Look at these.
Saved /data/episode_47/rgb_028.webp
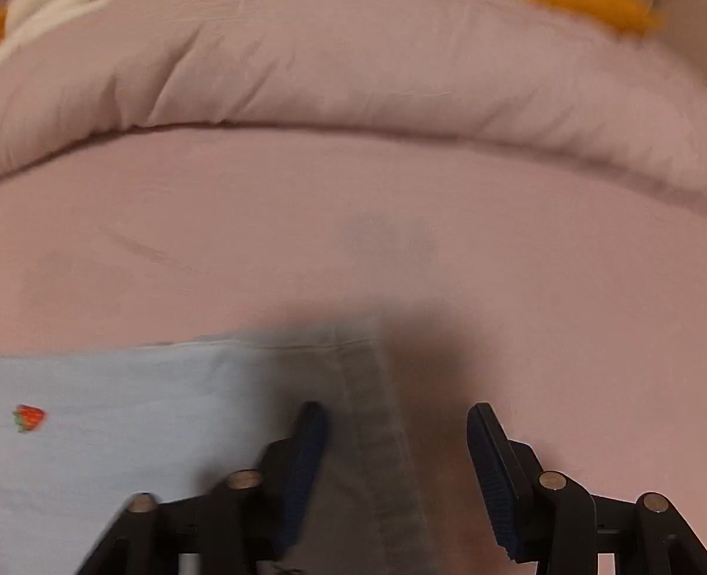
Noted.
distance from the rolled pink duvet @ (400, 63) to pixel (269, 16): 63 mm.
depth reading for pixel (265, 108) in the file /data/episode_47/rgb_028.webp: 142 mm.
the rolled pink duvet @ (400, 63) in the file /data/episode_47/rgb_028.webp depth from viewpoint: 135 mm.
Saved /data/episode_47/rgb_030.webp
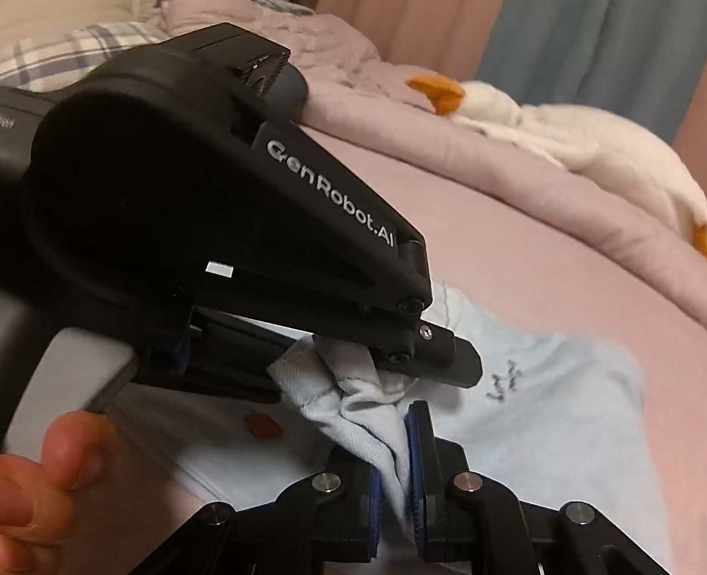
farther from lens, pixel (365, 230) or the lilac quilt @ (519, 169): The lilac quilt @ (519, 169).
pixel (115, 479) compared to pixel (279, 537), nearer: Pixel (279, 537).
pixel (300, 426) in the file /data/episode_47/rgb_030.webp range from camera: 135 mm.
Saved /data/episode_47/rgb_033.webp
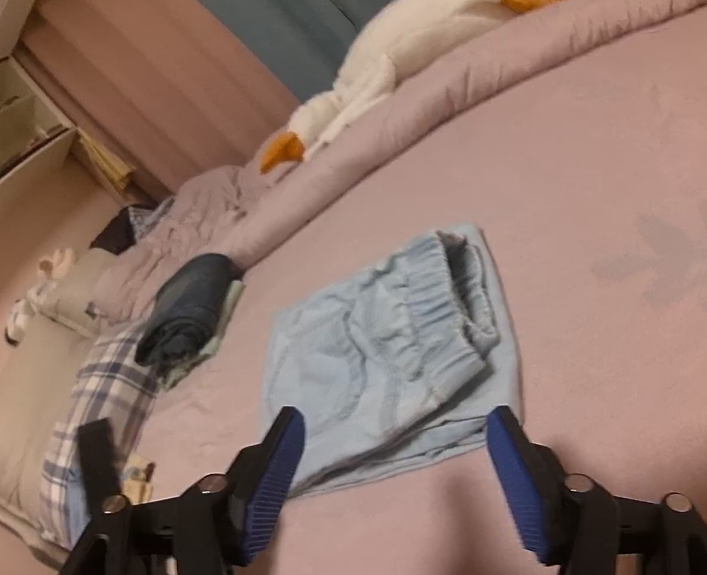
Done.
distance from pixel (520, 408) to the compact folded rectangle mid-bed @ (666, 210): 148 mm.
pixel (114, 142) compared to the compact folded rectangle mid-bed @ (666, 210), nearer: The compact folded rectangle mid-bed @ (666, 210).
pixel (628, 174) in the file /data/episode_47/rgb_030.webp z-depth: 457 mm.
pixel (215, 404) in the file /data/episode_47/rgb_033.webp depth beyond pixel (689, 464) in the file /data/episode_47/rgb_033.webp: 339 mm.
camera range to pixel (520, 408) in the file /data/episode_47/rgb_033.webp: 146 mm.
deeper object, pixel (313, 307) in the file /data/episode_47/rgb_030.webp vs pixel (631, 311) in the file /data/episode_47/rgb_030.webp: Pixel (631, 311) in the file /data/episode_47/rgb_030.webp.
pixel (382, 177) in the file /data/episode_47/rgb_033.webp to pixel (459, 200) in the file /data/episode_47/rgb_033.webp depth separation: 190 mm.
